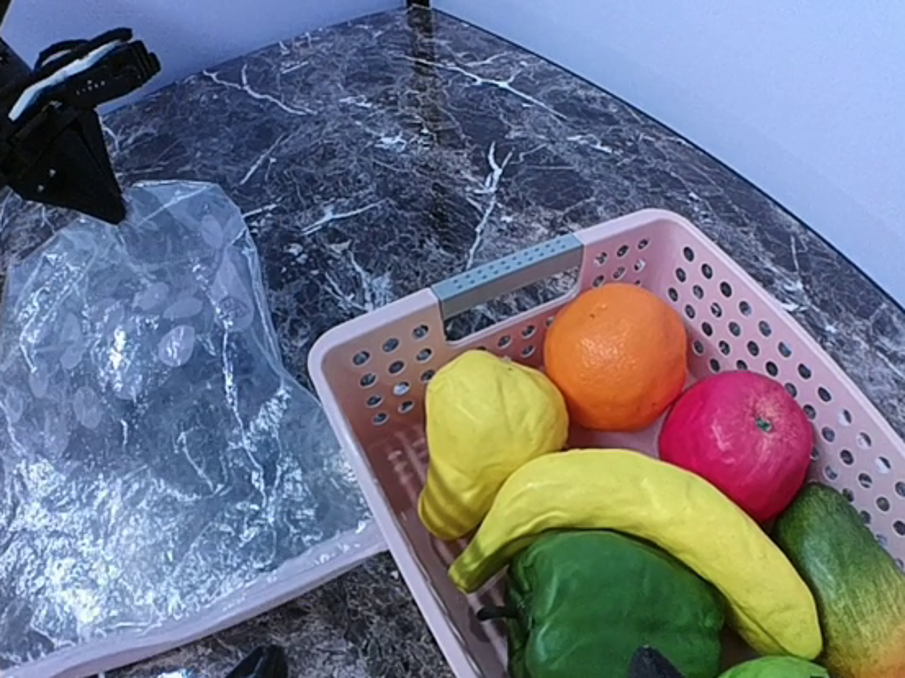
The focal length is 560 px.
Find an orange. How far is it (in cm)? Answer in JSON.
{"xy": [617, 343], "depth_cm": 24.9}
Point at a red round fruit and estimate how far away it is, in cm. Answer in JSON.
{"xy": [737, 429], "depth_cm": 22.0}
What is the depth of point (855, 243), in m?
0.390
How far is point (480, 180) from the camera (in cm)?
43.6
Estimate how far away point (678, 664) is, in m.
0.182
